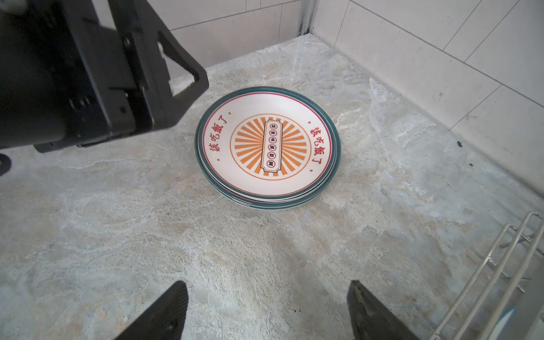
distance from the tabletop at (146, 235) to the sunburst plates at (267, 144) is roughly 0.179 meters
Measured in 3D, the distance from the spot at (56, 169) to the spot at (136, 241) is 0.162 meters.
In this image, the depth of the sunburst plates at (267, 144) is roughly 0.256 meters.
The spot at (434, 179) appears at a camera distance of 0.283 meters.
From the lens, the tabletop at (146, 235) is about 0.223 meters away.
The 3D distance between the spot at (244, 42) and the spot at (174, 330) comes to 0.532 meters.
